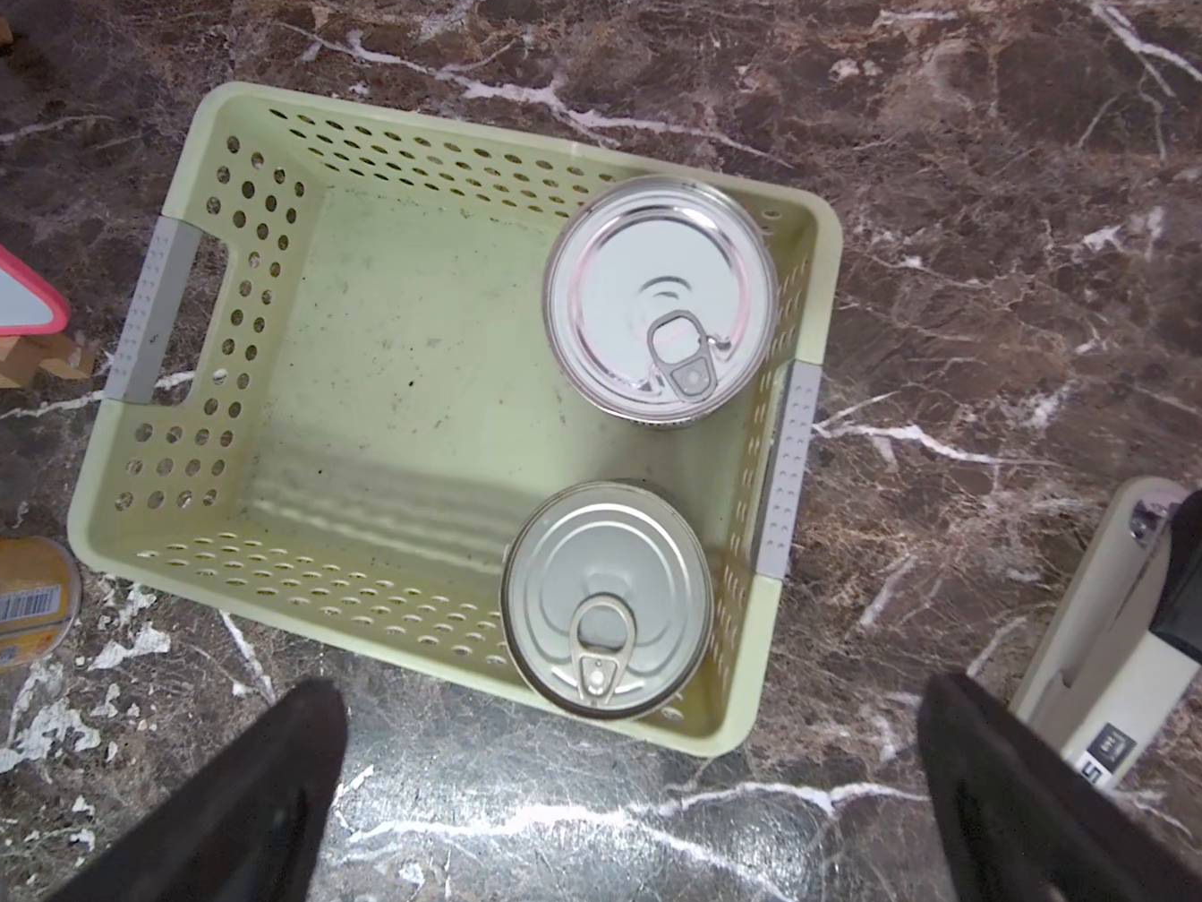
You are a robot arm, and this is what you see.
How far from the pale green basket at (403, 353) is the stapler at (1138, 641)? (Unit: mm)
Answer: 368 millimetres
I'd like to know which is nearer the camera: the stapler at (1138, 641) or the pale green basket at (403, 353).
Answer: the stapler
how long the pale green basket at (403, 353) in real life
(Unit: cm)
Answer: 30.1 centimetres
